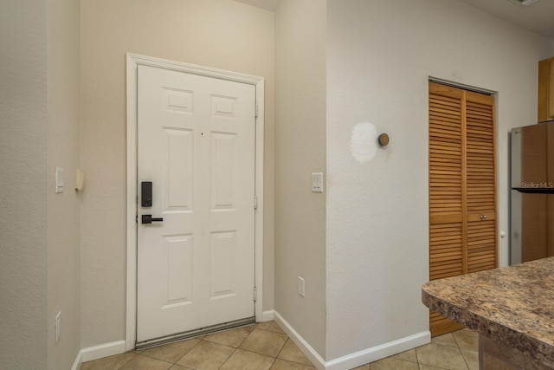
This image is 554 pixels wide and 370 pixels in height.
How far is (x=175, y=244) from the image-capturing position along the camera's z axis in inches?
77.8

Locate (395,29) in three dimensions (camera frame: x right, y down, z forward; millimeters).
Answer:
(835, -1096, 1829)

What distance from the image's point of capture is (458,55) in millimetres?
2100

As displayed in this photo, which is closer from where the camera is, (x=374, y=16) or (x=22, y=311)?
(x=22, y=311)

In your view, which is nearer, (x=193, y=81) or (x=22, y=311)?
(x=22, y=311)

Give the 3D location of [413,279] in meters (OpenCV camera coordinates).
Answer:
(1.00, 0.69, 1.90)

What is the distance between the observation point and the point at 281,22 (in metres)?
2.19

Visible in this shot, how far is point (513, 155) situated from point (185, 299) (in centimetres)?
310

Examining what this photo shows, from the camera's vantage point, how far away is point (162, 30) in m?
1.94

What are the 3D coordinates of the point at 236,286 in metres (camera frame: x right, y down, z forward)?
(-0.34, 0.85, 2.18)

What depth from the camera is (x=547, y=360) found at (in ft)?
1.52

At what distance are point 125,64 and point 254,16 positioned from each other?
1145mm

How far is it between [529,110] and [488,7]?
1.08 m

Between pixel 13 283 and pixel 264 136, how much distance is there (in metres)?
1.78

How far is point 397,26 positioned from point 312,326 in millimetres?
2172

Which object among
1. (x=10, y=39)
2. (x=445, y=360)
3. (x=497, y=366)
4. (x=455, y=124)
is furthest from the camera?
(x=455, y=124)

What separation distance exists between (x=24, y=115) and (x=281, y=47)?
5.85 ft

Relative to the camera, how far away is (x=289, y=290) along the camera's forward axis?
206cm

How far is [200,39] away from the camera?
2.04m

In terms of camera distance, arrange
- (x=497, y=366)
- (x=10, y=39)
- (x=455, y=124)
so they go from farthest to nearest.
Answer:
(x=455, y=124) > (x=10, y=39) > (x=497, y=366)

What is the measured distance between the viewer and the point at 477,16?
86.9 inches

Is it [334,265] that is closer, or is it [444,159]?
[334,265]

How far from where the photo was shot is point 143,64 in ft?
6.17
